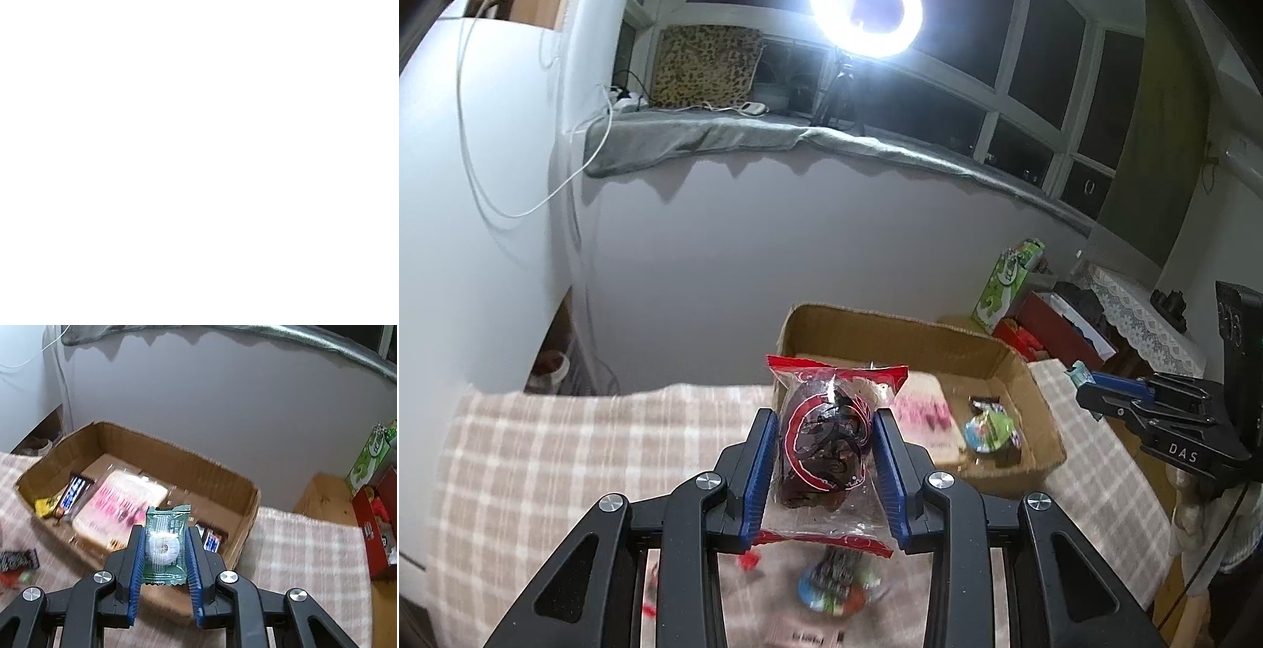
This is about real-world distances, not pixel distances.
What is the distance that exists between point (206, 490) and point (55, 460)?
20.9 centimetres

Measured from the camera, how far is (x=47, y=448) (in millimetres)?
700

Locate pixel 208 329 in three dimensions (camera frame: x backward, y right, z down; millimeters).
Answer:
(-501, 40, -400)

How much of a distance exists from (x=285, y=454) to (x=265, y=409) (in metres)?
0.181

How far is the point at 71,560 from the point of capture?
23.1 cm

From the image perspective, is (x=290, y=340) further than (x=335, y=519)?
No

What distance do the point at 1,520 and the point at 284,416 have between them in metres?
0.722

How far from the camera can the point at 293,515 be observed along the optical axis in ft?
1.035

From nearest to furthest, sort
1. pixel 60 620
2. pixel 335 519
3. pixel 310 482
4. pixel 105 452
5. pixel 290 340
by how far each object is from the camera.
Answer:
pixel 60 620 → pixel 105 452 → pixel 290 340 → pixel 335 519 → pixel 310 482

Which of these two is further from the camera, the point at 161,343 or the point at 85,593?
the point at 161,343

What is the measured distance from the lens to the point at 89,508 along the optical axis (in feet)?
0.771

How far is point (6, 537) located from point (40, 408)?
1.853 ft

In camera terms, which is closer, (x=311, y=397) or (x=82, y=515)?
(x=82, y=515)

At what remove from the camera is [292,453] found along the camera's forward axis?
2.408ft

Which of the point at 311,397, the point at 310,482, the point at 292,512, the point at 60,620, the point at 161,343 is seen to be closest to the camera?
the point at 60,620

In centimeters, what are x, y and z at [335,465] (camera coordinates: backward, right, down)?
(-73.6, 50.1, -6.7)

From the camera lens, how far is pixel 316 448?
0.702m

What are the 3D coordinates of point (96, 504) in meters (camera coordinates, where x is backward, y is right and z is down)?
(-0.236, -0.111, 0.021)

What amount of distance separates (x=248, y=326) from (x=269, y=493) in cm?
59.8

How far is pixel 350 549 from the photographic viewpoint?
27.9 cm

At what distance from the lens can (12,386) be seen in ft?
1.476

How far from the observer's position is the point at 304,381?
555 millimetres

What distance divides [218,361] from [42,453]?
667mm
